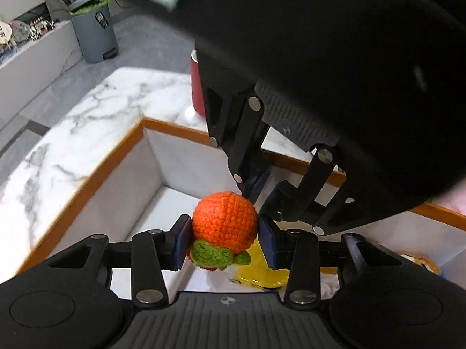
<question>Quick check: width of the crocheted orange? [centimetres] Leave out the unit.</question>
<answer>3.7</answer>
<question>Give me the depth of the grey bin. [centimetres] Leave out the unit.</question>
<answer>131.2</answer>
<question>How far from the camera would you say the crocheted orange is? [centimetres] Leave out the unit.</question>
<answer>13.6</answer>
